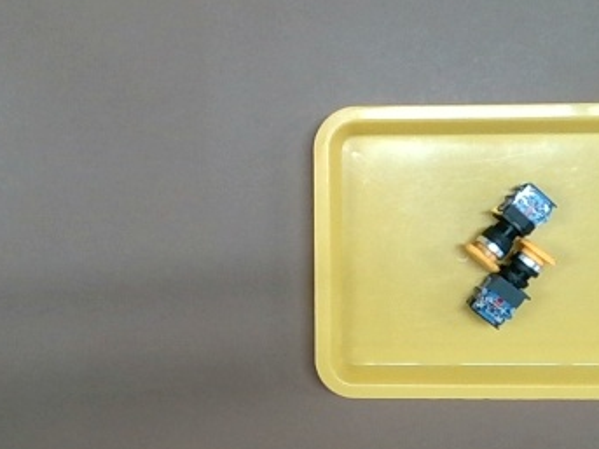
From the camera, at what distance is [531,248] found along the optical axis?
1.982ft

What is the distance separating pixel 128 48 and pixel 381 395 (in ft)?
1.30

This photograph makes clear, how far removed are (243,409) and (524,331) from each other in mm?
280

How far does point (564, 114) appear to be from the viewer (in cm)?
59.8

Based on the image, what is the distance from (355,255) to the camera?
63.5cm

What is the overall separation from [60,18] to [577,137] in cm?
48.2

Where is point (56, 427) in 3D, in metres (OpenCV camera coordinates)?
(-0.245, 0.204, 0.661)

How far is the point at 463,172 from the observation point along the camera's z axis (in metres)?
0.62

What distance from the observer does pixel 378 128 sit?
2.029ft

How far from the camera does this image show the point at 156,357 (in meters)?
0.65

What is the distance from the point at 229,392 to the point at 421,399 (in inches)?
7.34

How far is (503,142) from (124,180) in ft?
1.15

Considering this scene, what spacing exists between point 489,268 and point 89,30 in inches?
16.67

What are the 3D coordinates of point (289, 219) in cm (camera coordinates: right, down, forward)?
(-1.0, -0.4, 63.5)

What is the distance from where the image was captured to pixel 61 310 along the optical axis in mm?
651

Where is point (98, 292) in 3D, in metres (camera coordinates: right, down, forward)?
(-0.195, 0.066, 0.648)

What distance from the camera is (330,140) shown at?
0.60m

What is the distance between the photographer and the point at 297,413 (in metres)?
0.65
